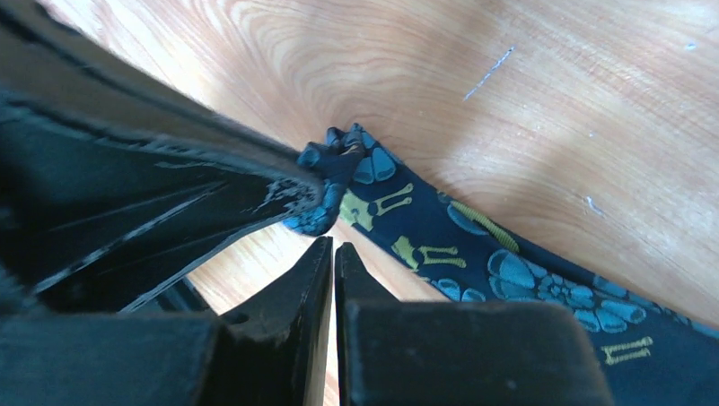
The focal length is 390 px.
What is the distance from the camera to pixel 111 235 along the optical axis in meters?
0.089

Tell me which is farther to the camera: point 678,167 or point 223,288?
point 223,288

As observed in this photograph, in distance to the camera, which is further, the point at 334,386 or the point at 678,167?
the point at 334,386

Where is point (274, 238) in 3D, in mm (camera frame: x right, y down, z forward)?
(-46, 19, 207)

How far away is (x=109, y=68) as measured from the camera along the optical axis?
8.2 centimetres

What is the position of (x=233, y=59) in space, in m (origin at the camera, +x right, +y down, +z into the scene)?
(-0.064, -0.073, 0.192)

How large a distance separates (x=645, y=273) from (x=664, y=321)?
0.57 inches

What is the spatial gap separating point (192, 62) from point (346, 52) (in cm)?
10.0

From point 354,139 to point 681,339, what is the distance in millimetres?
126

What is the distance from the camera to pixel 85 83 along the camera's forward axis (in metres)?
0.072

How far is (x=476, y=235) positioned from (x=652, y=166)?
5.7cm

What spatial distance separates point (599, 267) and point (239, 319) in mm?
118

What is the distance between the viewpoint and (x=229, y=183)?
0.342 ft

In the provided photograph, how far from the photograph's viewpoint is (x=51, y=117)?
0.202 feet

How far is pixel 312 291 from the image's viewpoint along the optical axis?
0.302ft

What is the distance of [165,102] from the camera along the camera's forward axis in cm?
9.0

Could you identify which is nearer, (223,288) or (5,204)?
(5,204)

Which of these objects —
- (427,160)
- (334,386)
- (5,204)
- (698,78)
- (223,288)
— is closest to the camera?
(5,204)

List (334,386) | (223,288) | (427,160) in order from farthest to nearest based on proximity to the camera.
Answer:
1. (223,288)
2. (334,386)
3. (427,160)

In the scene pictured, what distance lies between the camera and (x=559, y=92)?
0.406ft

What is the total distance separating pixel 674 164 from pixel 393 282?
0.108m

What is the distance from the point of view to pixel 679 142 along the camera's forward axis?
0.366 feet

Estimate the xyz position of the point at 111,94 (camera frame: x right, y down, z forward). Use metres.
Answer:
(-0.051, -0.022, 0.076)
